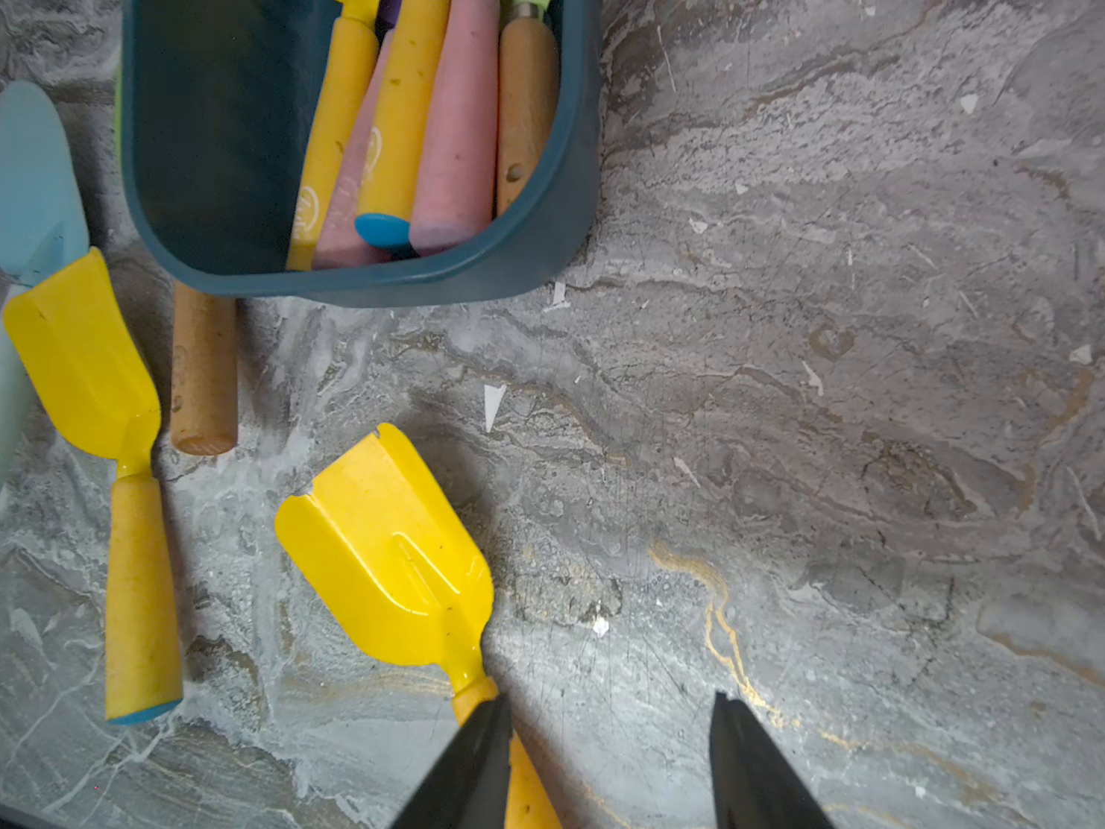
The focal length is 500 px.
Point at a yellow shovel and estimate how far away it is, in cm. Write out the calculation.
Location: (64, 324)
Edges: (58, 272), (171, 707)
Size in the image = sqrt((171 - 58)**2 + (707 - 272)**2) = 449 px
Actual size ~ 20.0 cm
Depth = focal length * actual size / size in the image = 500 * 20.0 / 449 = 22.3 cm
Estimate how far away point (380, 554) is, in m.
0.211
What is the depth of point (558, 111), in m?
0.132
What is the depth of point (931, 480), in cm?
17.0
